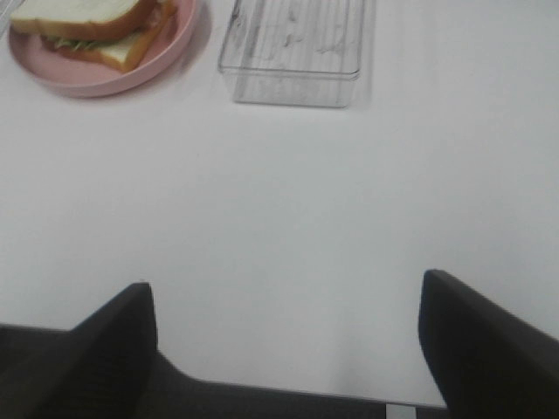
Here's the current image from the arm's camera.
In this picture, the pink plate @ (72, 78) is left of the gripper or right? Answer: Left.
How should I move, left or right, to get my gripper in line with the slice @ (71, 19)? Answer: Left.
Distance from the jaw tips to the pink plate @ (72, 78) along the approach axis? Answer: 382mm.
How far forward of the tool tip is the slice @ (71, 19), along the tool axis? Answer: 370mm.
